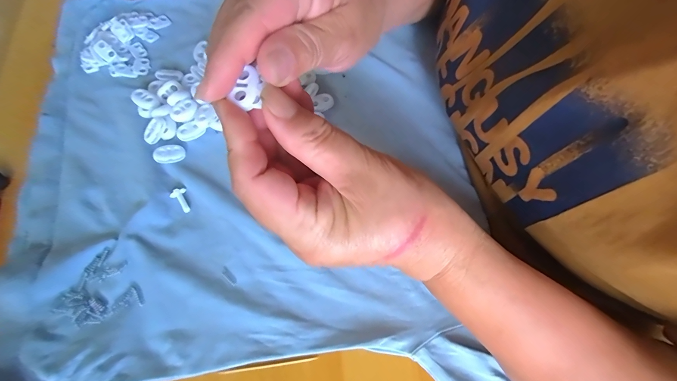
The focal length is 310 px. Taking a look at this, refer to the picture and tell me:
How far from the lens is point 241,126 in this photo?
0.135 meters

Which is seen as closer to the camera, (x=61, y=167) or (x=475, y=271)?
(x=475, y=271)

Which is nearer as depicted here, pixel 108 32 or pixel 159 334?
pixel 159 334

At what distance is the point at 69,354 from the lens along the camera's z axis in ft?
0.630

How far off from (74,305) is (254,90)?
19.0 centimetres

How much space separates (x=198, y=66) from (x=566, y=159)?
0.277 meters

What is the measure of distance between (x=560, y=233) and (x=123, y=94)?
1.107ft

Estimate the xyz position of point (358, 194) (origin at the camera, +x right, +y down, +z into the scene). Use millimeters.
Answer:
(9, 2, 138)

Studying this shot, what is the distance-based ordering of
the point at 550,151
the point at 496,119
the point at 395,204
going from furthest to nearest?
1. the point at 496,119
2. the point at 550,151
3. the point at 395,204

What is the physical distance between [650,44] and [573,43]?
1.52 inches

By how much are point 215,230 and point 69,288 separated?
100mm

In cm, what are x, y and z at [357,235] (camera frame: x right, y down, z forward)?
(0.8, 2.0, 13.6)

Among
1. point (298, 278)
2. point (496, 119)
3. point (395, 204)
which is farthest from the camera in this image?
point (298, 278)

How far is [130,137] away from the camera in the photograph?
0.253 m

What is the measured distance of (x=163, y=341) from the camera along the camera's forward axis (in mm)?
200

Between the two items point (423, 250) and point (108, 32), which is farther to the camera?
point (108, 32)

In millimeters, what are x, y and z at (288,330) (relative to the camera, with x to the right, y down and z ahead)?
(-32, 90, 202)

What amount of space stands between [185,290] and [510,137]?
22.7 centimetres

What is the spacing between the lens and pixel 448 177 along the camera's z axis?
250 millimetres

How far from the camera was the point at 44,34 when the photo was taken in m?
0.316

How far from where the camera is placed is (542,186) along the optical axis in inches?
6.74

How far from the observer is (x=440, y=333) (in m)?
0.204

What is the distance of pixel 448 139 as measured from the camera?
262 millimetres
